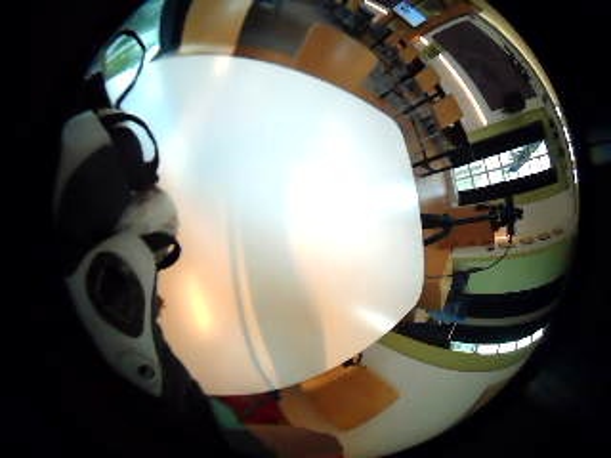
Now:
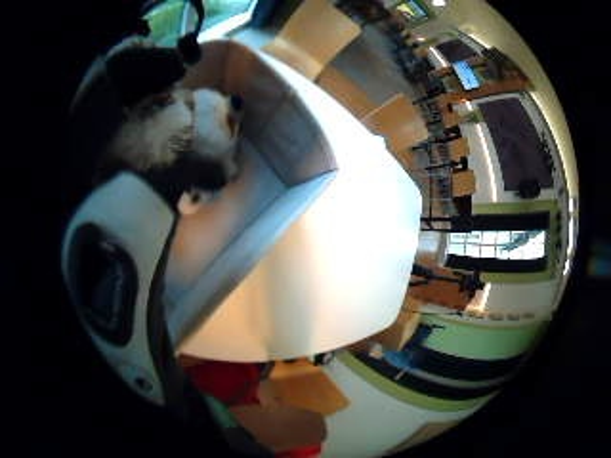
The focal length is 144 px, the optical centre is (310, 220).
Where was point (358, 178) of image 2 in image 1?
[256, 107]
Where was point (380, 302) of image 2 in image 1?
[388, 282]
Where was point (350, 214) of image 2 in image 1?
[253, 159]
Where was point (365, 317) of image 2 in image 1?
[368, 314]
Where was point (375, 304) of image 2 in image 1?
[378, 289]
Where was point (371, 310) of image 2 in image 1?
[374, 300]
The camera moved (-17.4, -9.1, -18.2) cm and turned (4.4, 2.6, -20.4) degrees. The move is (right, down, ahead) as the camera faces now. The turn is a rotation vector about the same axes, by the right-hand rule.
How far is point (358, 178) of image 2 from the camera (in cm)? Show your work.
Same point in image 1: (256, 107)
Lens distortion: too large to triangulate
Depth by eye ≈ 40.5 cm
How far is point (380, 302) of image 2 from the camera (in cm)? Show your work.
Same point in image 1: (388, 282)
Lens distortion: too large to triangulate
Depth by eye ≈ 50.5 cm
